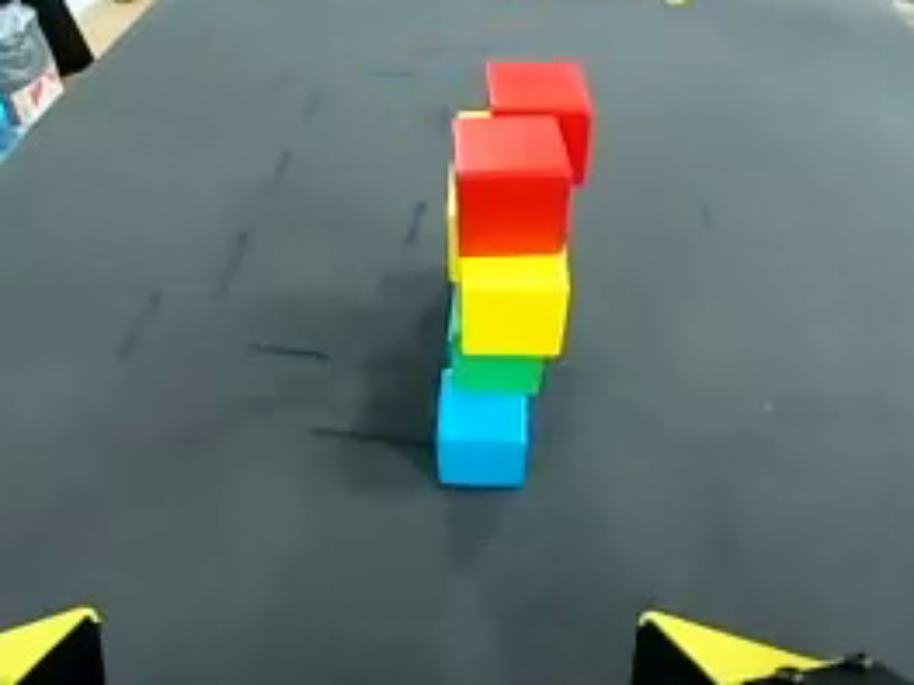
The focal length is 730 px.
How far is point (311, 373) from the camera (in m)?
0.303
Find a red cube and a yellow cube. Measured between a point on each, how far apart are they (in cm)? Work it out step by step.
Red cube: at (512, 165), depth: about 18.9 cm
Yellow cube: at (512, 290), depth: about 20.2 cm
Difference across the image: about 3.3 cm
Depth difference = 20.2 - 18.9 = 1.3 cm
Distance = sqrt(difference across the image^2 + depth difference^2) = sqrt(3.3^2 + 1.3^2) = 3.5 cm
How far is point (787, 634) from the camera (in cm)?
20.5
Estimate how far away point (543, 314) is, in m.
0.207
